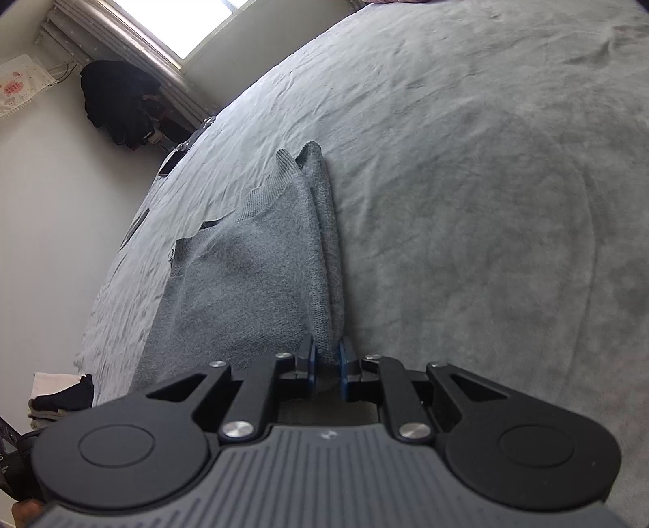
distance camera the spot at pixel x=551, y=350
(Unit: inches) 4.3 inches
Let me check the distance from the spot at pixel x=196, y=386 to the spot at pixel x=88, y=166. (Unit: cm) 246.3 centimeters
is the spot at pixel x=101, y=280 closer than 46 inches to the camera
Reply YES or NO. NO
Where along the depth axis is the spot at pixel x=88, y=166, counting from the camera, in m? 1.624 meters
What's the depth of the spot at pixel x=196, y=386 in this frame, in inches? 3.0 inches
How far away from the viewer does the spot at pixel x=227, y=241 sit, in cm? 28.2 centimeters
